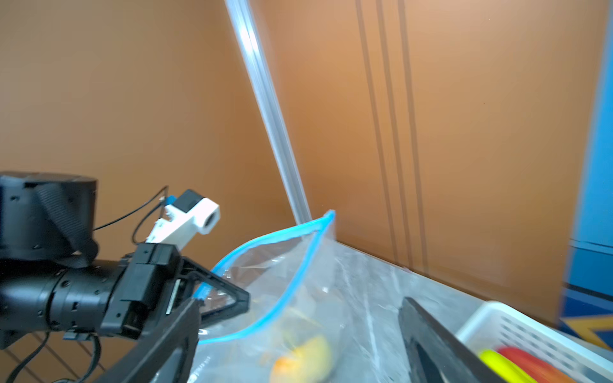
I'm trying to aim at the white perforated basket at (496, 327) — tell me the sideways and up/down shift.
Right 29.8 cm / down 23.6 cm.

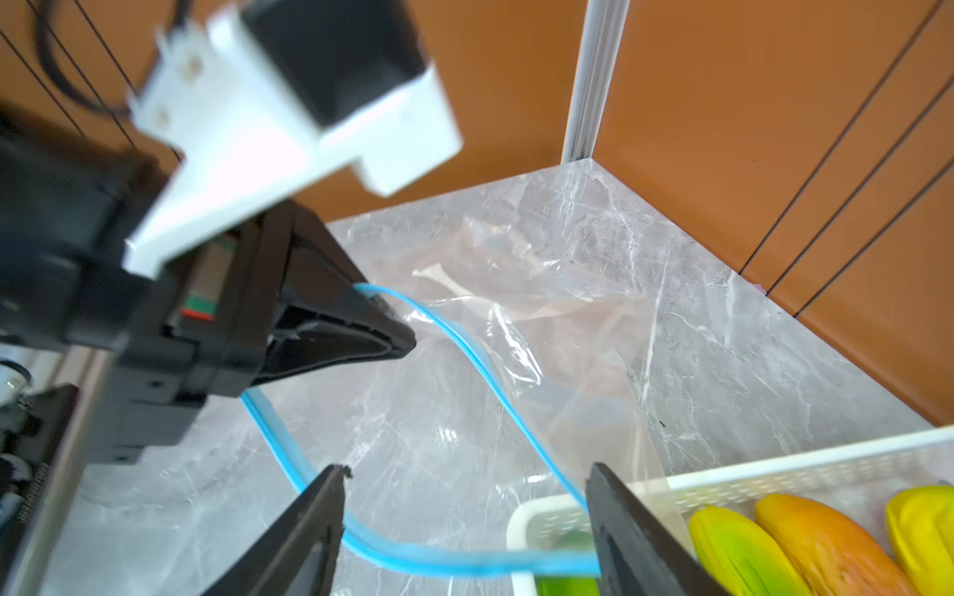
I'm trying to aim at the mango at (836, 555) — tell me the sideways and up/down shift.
Right 21.8 cm / down 13.1 cm.

